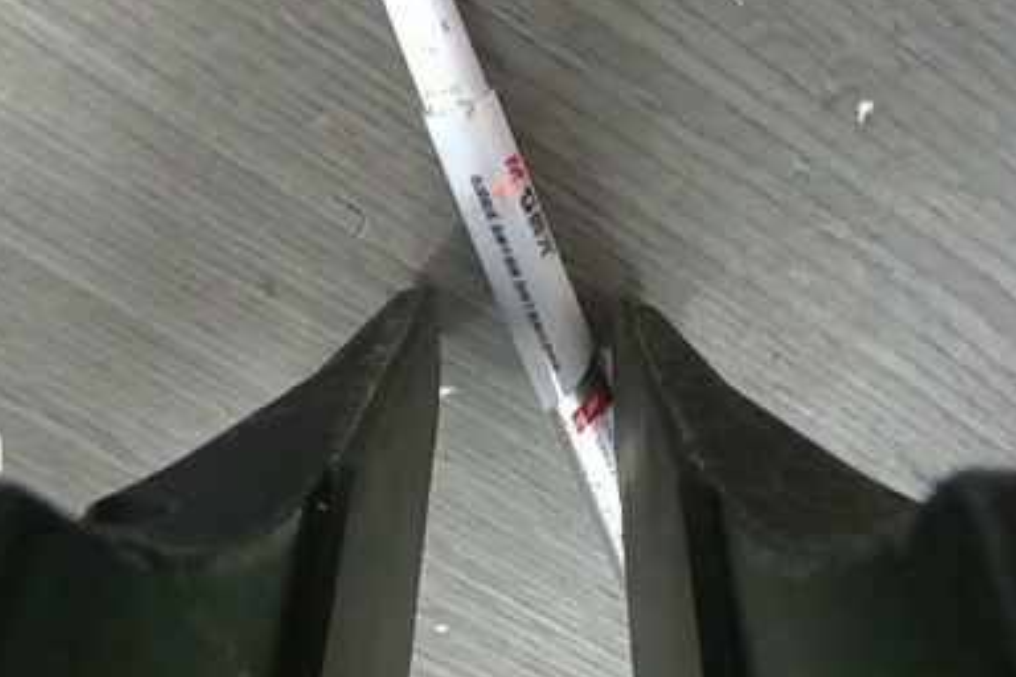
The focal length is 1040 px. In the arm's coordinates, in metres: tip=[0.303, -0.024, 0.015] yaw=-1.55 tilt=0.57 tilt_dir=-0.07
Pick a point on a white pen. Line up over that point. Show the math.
White pen: pixel (466, 122)
Spot straight below the gripper: (518, 318)
Error right in the picture ≈ -0.007 m
Error up in the picture ≈ 0.031 m
Picture right, in the arm's axes = (cos(yaw), sin(yaw)) = (cos(-1.55), sin(-1.55)) = (0.021, -1.000)
Picture up, in the arm's axes = (-sin(yaw), cos(yaw)) = (1.000, 0.021)
Move = error right · picture right + error up · picture up = -0.007 · (0.021, -1.000) + 0.031 · (1.000, 0.021) = (0.031, 0.008) m
New position = tip + move = (0.303, -0.024) + (0.031, 0.008) = (0.334, -0.016) m
Length of the move = √(0.031² + 0.008²) = 0.032 m
Lined up already (within 0.02 m)? 0.032 ≥ 0.02, so no
